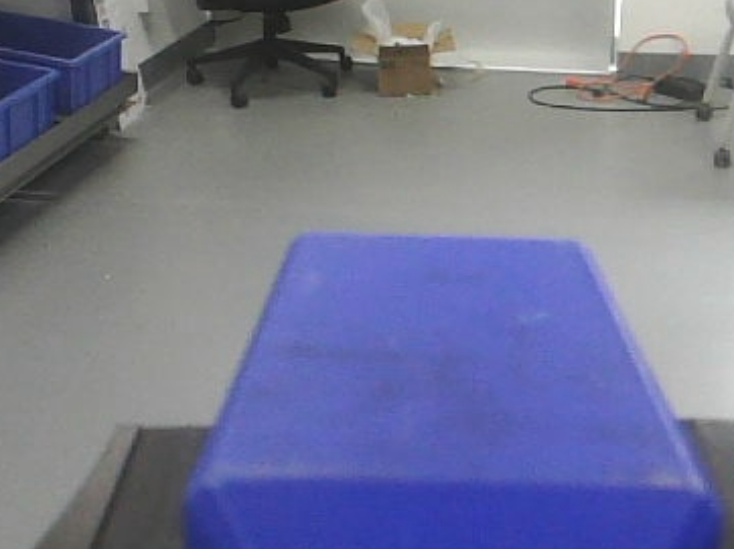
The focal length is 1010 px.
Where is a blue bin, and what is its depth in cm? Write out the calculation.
Position in the image: (451, 495)
Endpoints: (189, 486), (708, 486)
Apparent span = 708 - 189 = 519 px
Actual span ~ 3.8 cm
Depth = focal length * actual span / apparent span = 1010 * 3.8 / 519 = 7.4 cm
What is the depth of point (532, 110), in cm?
344.1
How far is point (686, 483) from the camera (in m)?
0.075
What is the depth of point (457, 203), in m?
2.734
